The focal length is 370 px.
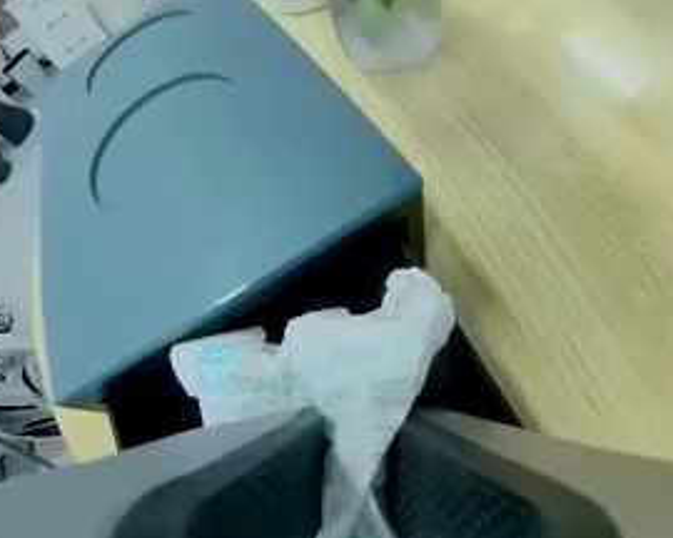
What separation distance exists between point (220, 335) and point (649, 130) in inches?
9.64

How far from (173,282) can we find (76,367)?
0.048 m

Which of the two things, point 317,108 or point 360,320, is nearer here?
point 360,320

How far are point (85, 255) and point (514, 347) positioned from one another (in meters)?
0.181

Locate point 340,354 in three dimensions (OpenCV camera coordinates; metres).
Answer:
(0.001, 0.025, 0.109)

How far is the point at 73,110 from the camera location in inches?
7.27

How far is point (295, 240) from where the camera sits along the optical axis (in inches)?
4.52

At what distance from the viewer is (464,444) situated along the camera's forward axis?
0.088 m

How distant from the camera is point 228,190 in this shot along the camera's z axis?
130 mm

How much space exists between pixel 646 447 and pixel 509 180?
140 mm

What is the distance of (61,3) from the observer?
59.72 inches

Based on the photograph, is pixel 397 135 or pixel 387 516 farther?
pixel 397 135

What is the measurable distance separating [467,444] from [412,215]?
0.239 feet

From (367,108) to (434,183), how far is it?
7.3 centimetres

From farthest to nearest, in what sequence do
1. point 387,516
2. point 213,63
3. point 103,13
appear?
point 103,13 → point 213,63 → point 387,516

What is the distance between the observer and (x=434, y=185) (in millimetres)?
191

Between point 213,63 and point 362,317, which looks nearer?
point 362,317

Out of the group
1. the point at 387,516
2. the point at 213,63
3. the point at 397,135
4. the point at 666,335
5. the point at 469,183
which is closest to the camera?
the point at 387,516

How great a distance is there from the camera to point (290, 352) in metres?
0.115

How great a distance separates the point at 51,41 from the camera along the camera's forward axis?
165.3 centimetres

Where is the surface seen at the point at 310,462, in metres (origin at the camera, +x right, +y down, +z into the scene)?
(-0.008, 0.055, 0.103)

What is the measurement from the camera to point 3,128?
1.591 metres

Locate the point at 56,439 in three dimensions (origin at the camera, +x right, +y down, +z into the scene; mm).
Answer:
(-823, 523, 933)
